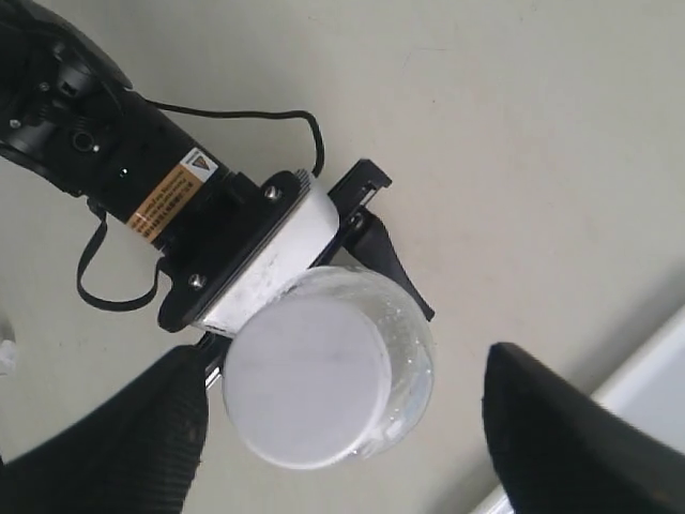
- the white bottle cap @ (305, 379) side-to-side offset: Left 1.0 centimetres
